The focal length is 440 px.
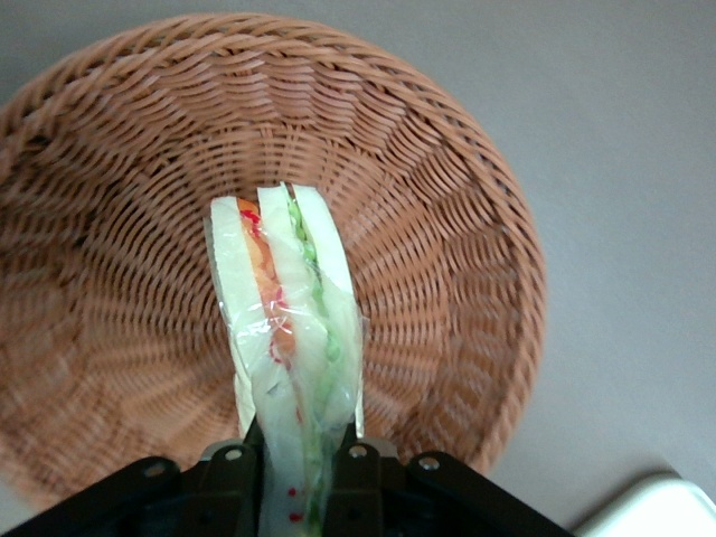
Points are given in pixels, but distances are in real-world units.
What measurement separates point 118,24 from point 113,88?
62mm

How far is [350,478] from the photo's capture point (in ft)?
0.338

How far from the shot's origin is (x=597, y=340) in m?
0.290

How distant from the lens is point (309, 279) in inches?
6.06

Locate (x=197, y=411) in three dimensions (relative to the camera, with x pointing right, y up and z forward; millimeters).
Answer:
(-98, -82, 260)

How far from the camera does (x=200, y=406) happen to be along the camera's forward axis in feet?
0.850

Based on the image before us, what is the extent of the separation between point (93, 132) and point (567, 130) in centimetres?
25.1

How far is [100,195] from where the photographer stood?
0.740 feet

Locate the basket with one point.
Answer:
[448,212]

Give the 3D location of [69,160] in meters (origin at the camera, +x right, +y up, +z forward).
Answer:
(-0.136, 0.053, 0.202)

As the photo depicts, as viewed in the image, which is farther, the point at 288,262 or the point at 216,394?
the point at 216,394

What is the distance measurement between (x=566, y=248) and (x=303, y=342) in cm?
20.0

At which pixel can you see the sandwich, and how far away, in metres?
(288,345), 0.141 metres

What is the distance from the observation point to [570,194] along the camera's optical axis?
263mm

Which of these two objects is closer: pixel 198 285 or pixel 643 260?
pixel 198 285

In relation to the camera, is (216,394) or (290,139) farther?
(216,394)

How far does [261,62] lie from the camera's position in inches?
7.53

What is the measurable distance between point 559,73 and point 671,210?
114mm

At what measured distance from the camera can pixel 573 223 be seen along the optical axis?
0.878ft
